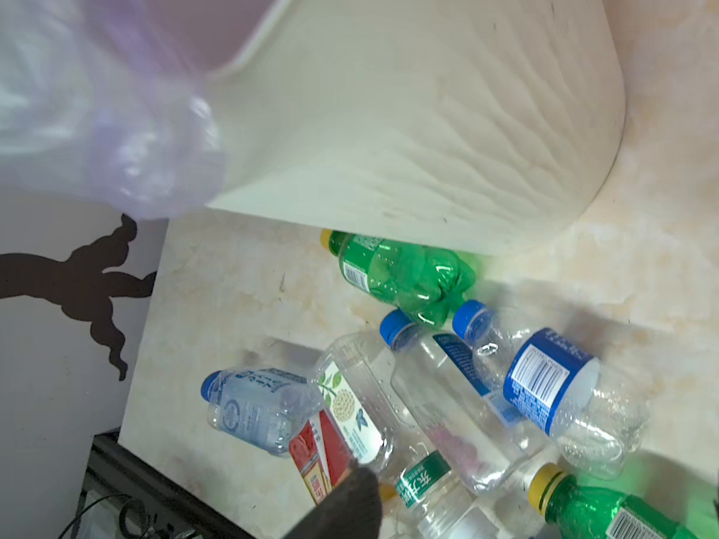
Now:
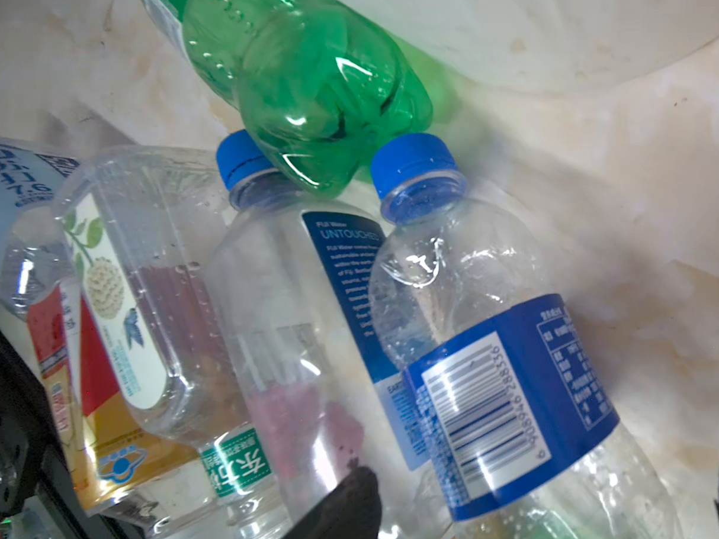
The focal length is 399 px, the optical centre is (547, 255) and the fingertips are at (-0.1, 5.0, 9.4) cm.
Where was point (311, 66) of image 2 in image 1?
[427, 272]
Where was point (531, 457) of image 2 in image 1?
[562, 376]
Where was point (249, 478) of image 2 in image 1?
[422, 489]
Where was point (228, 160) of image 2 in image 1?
[387, 328]
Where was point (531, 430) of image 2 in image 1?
[558, 367]
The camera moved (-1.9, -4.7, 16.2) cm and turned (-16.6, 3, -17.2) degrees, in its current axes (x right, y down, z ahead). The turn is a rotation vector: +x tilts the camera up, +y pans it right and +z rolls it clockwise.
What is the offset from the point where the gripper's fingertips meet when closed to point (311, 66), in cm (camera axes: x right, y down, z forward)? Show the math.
In image 1: (427, 272)
Lens distortion: small
With the camera's turn undone = (427, 272) rotated by (16.6, -3, 17.2) degrees = (416, 113)
Shift in x = 416 - 311 = 105 px
Pixels from centre = 416 - 547 = -131 px
Depth = (focal length * move right - pixels from centre * move ahead) / shift = (399 * (-1.9) - (-131) * 16.2) / 105 = (-758.1 - (-2122.2)) / 105 = 1364.1 / 105 = 13.0 cm
Right of the camera ≈ -7.7 cm
Down from the camera ≈ -5.8 cm
From the fingertips = (right, down, depth) - fingertips = (-7.7, -5.8, 13.0) - (-0.1, 5.0, 9.4) = (-7.6, -10.8, 3.6) cm
If I closed now, would that point be between the fingertips? no
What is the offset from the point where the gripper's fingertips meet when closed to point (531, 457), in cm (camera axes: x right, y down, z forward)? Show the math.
In image 1: (562, 376)
Lens distortion: small
With the camera's turn undone = (562, 376) rotated by (16.6, -3, 17.2) degrees = (523, 255)
Shift in y = 255 - 457 = -202 px
Pixels from centre = 255 - 255 = 0 px
Depth = (focal length * move down - pixels from centre * move ahead) / shift = (399 * (-4.7) - 0 * 16.2) / (-202) = (-1875.3 - 0) / (-202) = -1875.3 / (-202) = 9.3 cm
Right of the camera ≈ -0.4 cm
Down from the camera ≈ 4.4 cm
From the fingertips = (right, down, depth) - fingertips = (-0.4, 4.4, 9.3) - (-0.1, 5.0, 9.4) = (-0.3, -0.6, -0.1) cm
If I closed now, would that point be between the fingertips? yes
